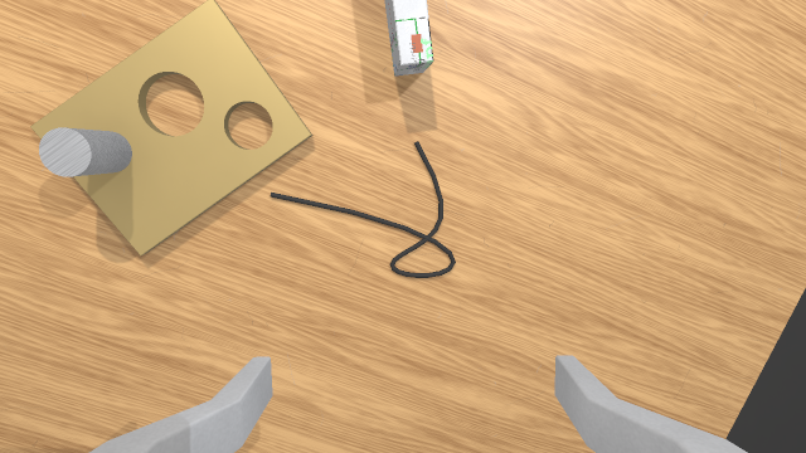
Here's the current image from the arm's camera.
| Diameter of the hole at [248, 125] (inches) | 1.4 |
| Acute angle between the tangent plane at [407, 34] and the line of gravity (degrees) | 90 |
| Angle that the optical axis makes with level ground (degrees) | 79 |
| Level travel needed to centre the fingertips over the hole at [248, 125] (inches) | 4.8 |
